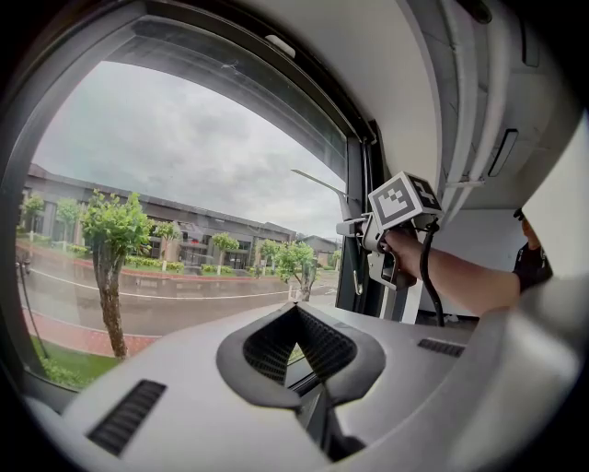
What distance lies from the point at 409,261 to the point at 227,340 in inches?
9.25

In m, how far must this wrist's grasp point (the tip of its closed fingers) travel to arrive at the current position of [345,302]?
0.35

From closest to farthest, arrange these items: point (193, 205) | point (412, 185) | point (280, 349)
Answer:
point (280, 349) < point (412, 185) < point (193, 205)

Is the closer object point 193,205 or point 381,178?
point 193,205

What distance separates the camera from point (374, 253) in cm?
20.9

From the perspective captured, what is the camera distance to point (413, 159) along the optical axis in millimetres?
567

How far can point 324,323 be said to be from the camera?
0.237 feet

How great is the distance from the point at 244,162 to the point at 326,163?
0.26 m

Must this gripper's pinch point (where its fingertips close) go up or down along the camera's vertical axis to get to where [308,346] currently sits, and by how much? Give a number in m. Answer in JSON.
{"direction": "down", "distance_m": 0.026}

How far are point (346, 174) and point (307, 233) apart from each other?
0.27 m

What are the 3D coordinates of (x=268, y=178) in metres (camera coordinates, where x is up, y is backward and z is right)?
(0.125, -0.291, -0.060)

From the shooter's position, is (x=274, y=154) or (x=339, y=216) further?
(x=339, y=216)

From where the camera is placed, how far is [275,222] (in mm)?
311

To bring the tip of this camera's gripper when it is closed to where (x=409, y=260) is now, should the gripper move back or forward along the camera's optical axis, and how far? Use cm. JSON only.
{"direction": "forward", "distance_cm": 6.2}

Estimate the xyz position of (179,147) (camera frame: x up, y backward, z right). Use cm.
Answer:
(14.8, -17.2, -19.8)

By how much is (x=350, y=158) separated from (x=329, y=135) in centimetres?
11.4

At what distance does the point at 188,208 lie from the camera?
199mm

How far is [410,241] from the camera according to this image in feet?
0.57

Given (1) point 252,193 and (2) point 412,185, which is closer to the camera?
(2) point 412,185

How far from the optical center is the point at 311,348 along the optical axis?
8.1 centimetres

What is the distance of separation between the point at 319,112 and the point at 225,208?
1.381 feet

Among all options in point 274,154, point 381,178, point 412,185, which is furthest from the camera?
point 381,178

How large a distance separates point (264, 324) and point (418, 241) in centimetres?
23.6

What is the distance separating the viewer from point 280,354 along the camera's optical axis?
0.252 ft

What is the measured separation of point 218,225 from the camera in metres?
0.23

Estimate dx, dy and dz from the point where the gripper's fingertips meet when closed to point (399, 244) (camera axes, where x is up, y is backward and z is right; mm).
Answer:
(39, -68, 147)

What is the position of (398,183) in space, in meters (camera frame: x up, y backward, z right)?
(0.068, -0.153, 0.137)
